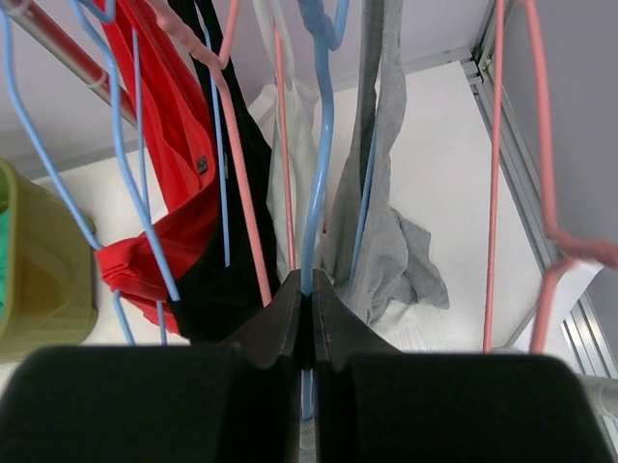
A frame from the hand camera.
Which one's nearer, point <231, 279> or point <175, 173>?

Point <231, 279>.

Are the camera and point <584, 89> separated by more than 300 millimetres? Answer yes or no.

Yes

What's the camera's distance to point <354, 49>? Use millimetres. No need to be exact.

564 millimetres.

